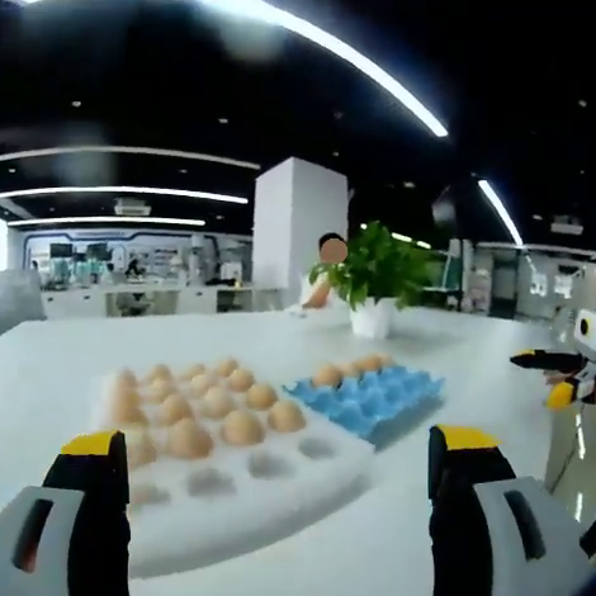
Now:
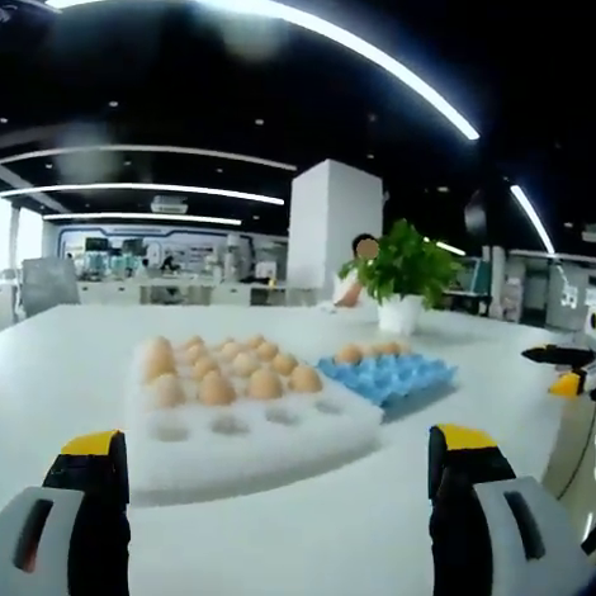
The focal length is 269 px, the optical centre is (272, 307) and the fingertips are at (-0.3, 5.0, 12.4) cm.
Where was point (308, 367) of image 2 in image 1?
[287, 396]
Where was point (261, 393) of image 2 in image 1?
[240, 439]
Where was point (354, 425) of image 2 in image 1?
[342, 465]
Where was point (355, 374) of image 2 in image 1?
[338, 400]
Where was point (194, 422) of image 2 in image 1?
[169, 485]
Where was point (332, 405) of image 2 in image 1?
[317, 444]
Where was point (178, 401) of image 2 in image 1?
[148, 457]
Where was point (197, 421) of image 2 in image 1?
[172, 484]
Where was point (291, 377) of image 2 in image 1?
[269, 412]
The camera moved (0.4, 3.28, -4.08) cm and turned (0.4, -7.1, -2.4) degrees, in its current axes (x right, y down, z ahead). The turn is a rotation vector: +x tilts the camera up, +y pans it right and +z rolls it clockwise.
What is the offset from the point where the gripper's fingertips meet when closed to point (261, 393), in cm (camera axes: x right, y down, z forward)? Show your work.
In image 1: (240, 439)
Lens distortion: too large to triangulate
Depth by eye ≈ 26.7 cm
Right of the camera ≈ -1.1 cm
Down from the camera ≈ 8.9 cm
Offset = (right, down, depth) - fingertips = (-1.1, 8.9, 26.7) - (-0.3, 5.0, 12.4) = (-0.8, 3.9, 14.3) cm
Between the fingers? no
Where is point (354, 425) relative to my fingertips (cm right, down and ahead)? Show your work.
In image 1: (342, 465)
Lens distortion: too large to triangulate
Depth by eye ≈ 23.6 cm
Right of the camera ≈ 8.0 cm
Down from the camera ≈ 11.5 cm
Offset = (right, down, depth) - fingertips = (8.0, 11.5, 23.6) - (-0.3, 5.0, 12.4) = (8.3, 6.5, 11.2) cm
Between the fingers? no
